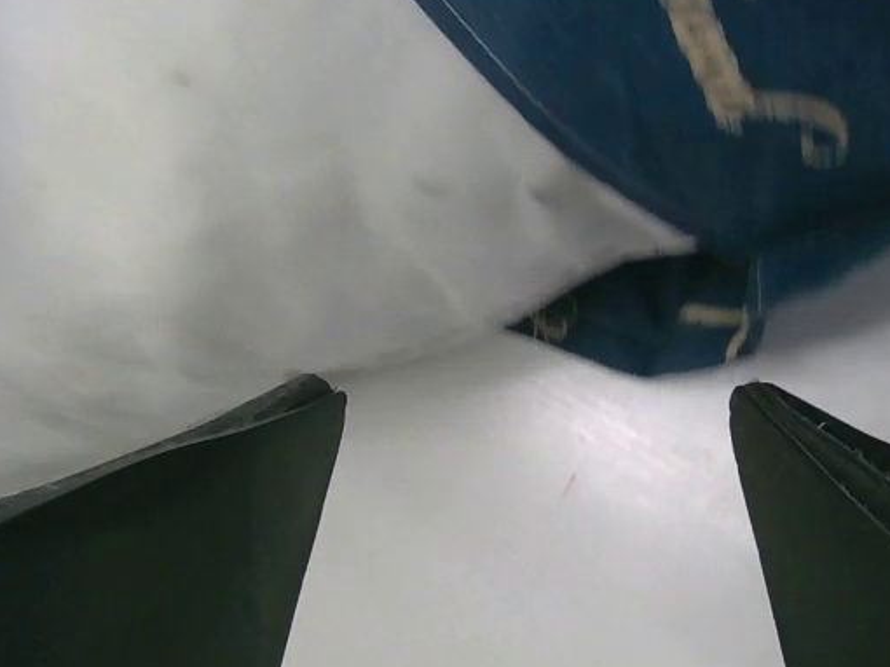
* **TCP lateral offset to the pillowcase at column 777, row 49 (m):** right by 0.06
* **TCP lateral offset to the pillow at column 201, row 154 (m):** left by 0.10
